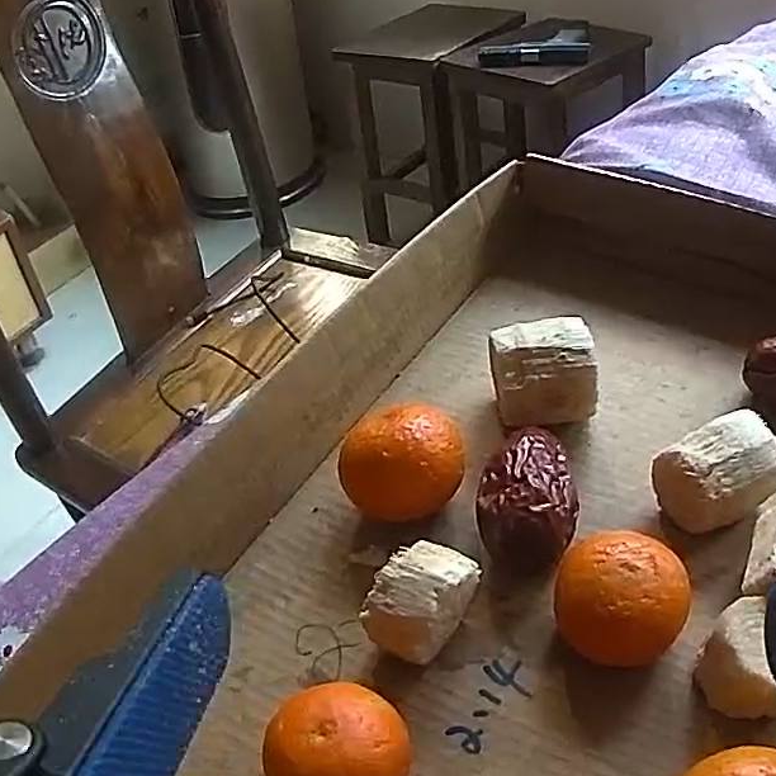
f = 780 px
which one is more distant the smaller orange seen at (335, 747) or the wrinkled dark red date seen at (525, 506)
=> The wrinkled dark red date.
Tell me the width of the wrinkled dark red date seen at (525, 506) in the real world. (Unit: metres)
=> 0.028 metres.
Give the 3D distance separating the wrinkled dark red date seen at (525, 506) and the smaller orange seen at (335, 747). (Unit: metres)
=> 0.080 metres.
